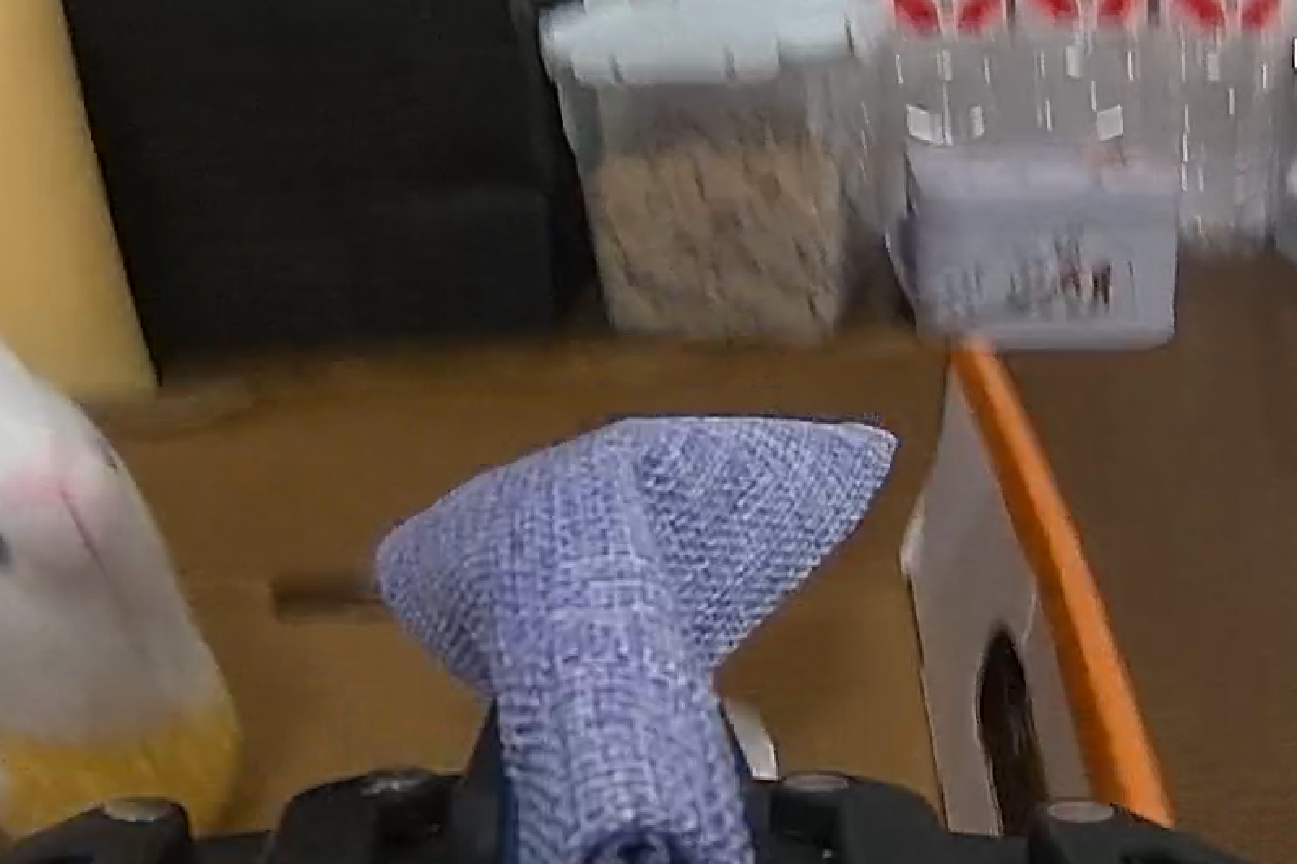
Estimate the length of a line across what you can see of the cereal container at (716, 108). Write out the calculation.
Actual size ~ 10.5 cm
Edge pixels: (578, 160), (859, 160)
Apparent size = 859 - 578 = 281 px
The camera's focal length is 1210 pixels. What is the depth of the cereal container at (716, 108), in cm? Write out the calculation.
Depth = focal length * actual size / apparent size = 1210 * 10.5 / 281 = 45.2 cm
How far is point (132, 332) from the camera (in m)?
0.471
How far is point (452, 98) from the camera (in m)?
0.459
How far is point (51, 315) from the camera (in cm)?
42.3
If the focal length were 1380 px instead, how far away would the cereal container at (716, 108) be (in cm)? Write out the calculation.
Depth = focal length * actual size / apparent size = 1380 * 10.5 / 281 = 51.6 cm
